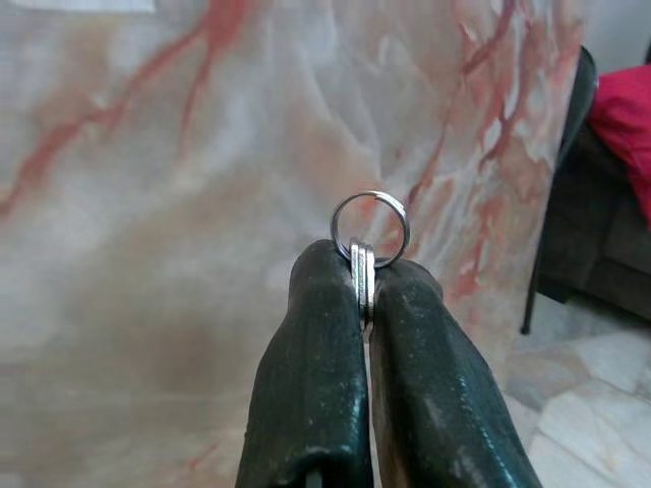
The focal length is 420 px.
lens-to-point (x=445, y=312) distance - 2.8 inches
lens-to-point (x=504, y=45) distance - 10.8 inches
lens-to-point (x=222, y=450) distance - 7.3 inches
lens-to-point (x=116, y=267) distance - 4.9 inches
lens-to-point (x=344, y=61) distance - 6.8 inches
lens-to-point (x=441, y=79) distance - 9.1 inches
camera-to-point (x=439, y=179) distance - 10.3 inches
